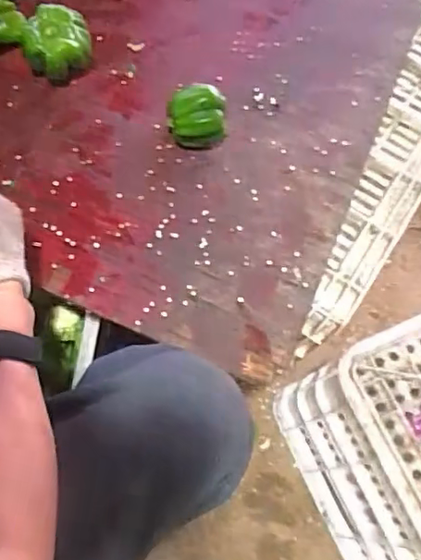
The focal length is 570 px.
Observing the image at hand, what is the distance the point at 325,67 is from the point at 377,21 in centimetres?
11.3

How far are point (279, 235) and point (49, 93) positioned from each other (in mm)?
314

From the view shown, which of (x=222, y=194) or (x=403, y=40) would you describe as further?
(x=403, y=40)

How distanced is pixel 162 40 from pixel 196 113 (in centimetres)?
14.6

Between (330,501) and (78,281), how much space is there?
1.648ft

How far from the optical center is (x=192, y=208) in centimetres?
61.6

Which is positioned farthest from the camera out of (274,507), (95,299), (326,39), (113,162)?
(274,507)

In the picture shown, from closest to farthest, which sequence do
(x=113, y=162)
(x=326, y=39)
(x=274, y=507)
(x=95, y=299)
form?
(x=95, y=299), (x=113, y=162), (x=326, y=39), (x=274, y=507)

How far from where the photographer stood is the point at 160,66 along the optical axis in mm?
678

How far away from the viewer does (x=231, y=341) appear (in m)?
0.567

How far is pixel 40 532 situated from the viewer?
1.140ft

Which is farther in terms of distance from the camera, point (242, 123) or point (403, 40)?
point (403, 40)

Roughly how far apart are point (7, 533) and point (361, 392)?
42.7cm

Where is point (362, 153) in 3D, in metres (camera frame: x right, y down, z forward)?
(0.171, -0.144, 0.672)

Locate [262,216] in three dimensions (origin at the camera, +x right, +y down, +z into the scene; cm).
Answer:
(5.4, -6.9, 62.8)

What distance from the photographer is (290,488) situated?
2.845ft

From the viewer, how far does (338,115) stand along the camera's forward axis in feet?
2.234

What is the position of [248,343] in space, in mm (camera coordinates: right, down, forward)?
(36, 63, 567)

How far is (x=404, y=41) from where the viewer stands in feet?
2.456

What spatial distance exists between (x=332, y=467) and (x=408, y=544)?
133 mm

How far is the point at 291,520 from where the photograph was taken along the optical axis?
2.783 ft

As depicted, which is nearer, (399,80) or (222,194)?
(222,194)

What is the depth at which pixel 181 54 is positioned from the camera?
2.242ft
